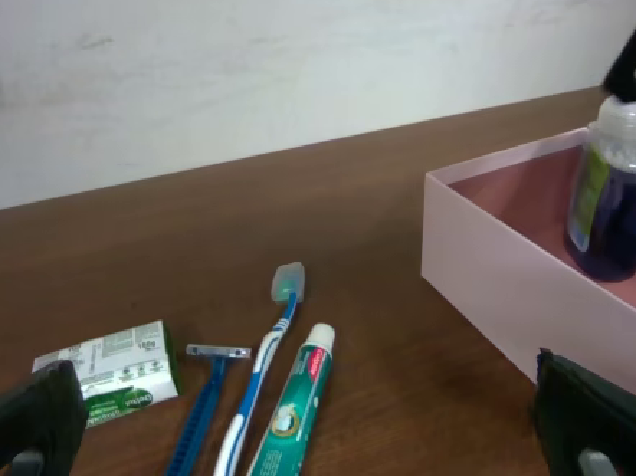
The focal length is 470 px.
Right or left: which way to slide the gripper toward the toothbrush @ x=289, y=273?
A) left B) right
A) left
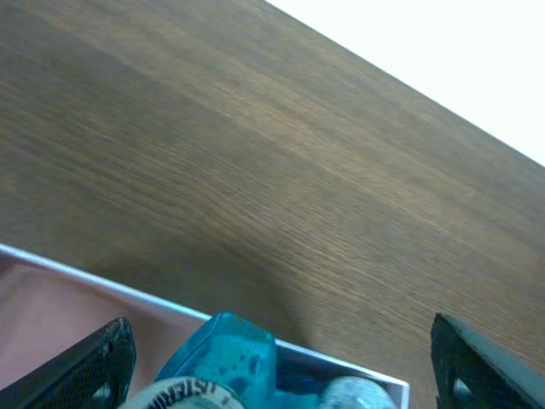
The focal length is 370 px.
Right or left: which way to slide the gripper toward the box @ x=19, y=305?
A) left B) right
A) left
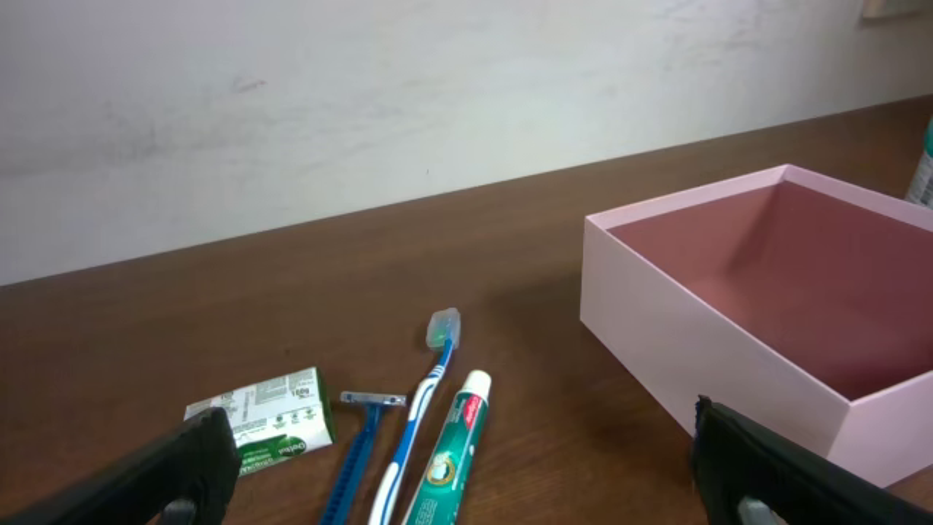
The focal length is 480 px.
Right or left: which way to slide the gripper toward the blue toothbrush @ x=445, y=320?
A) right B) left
B) left
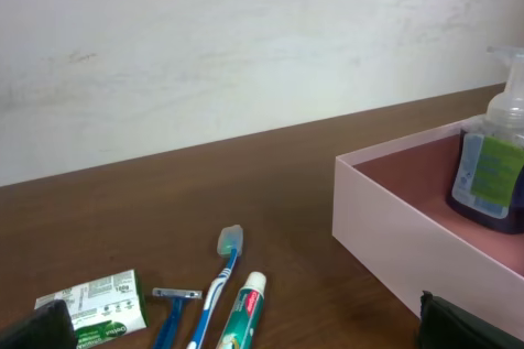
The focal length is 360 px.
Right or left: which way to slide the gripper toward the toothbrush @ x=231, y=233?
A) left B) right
A) left
